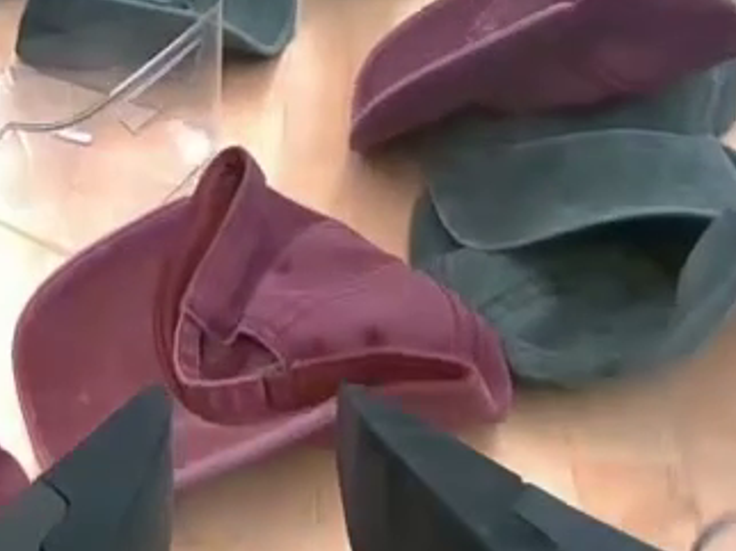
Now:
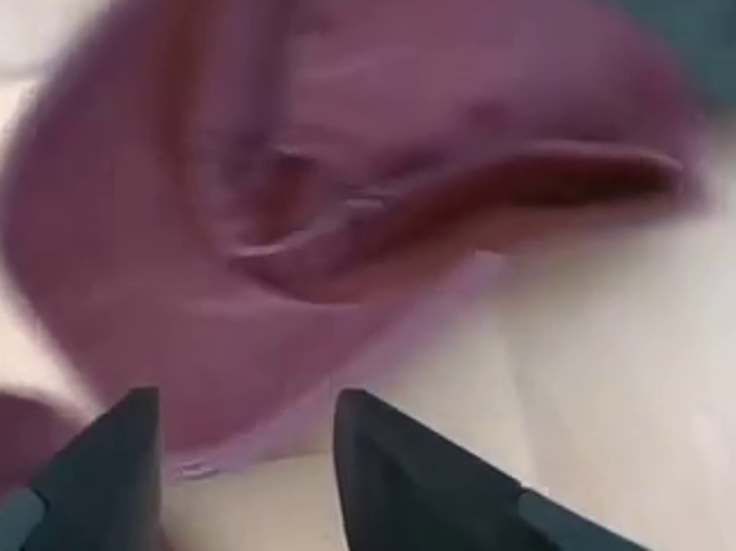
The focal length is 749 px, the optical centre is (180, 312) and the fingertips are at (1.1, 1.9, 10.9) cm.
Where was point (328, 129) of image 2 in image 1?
[271, 323]
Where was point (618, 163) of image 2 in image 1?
[446, 364]
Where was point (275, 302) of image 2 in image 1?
[196, 421]
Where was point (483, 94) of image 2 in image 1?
[371, 321]
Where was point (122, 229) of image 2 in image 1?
[118, 355]
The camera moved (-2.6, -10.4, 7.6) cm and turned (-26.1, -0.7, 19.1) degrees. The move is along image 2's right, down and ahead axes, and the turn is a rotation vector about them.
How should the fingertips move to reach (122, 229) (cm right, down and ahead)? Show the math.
In image 1: (118, 355)
Lens distortion: small
Corrected for the turn = (118, 355) rotated by (26.1, 0.7, -19.1) degrees = (82, 23)
Shift in y = 23 - 229 = -206 px
Pixels from centre = 23 - 312 = -289 px
Depth = (focal length * move down - pixels from centre * move ahead) / shift = (749 * (-10.4) - (-289) * 7.6) / (-206) = (-7789.6 - (-2196.4)) / (-206) = -5593.2 / (-206) = 27.2 cm
Right of the camera = (x - centre x) * depth / focal length = (122 - 180) * 27.2 / 749 = -2.1 cm
Down from the camera = (y - centre y) * depth / focal length = (229 - 312) * 27.2 / 749 = -3.0 cm
Offset = (right, down, depth) - fingertips = (-2.1, -3.0, 27.2) - (1.1, 1.9, 10.9) = (-3.2, -4.9, 16.3) cm
Would closing now pinch that exact spot? no
